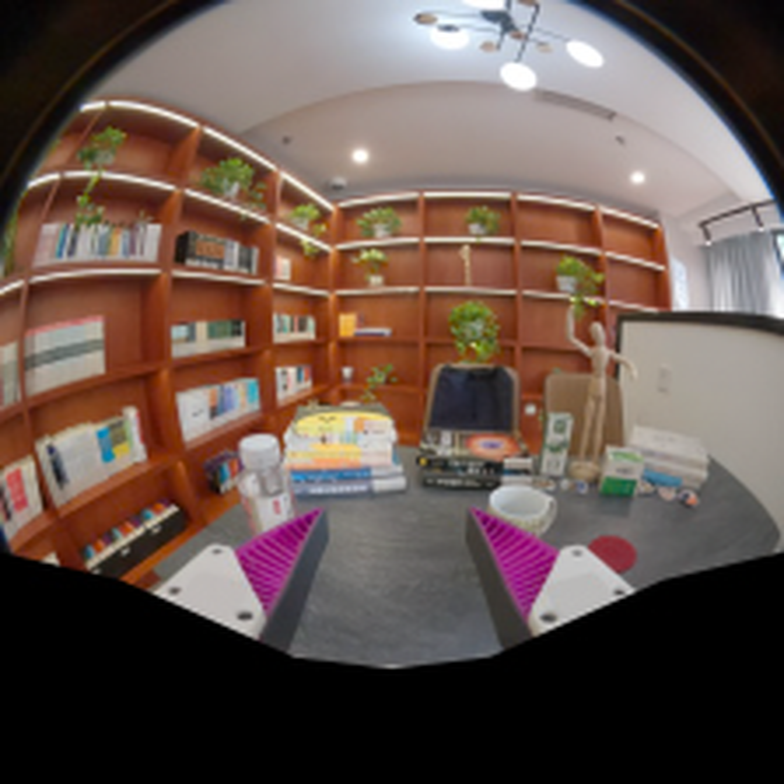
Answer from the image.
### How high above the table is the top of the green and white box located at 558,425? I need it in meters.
0.129 meters

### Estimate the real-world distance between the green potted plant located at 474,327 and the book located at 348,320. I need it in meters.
1.155 meters

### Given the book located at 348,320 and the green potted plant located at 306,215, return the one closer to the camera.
the green potted plant

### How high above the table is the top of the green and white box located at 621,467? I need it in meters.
0.077 meters

